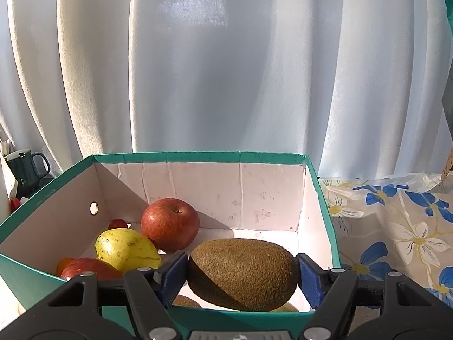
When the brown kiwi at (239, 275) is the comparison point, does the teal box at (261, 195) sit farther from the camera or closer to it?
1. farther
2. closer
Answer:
1
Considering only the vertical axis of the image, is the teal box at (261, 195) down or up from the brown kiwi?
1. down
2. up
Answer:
2
